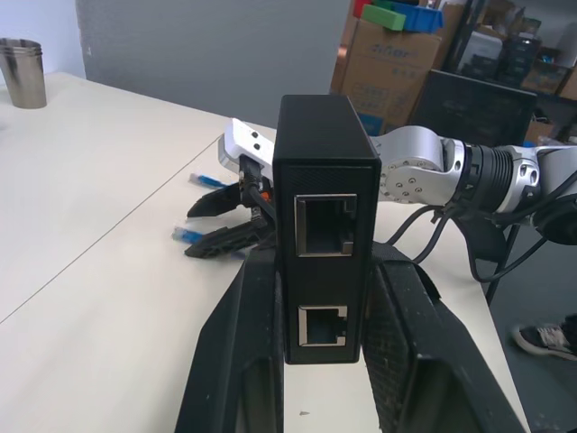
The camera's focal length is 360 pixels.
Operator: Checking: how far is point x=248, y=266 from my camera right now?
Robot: 8.0 cm
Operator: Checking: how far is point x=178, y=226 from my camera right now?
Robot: 38.2 cm
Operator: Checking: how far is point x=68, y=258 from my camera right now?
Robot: 31.1 cm
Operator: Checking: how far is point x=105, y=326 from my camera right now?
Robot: 26.5 cm
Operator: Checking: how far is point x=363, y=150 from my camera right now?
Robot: 7.3 cm
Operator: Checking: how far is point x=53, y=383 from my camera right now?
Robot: 22.2 cm
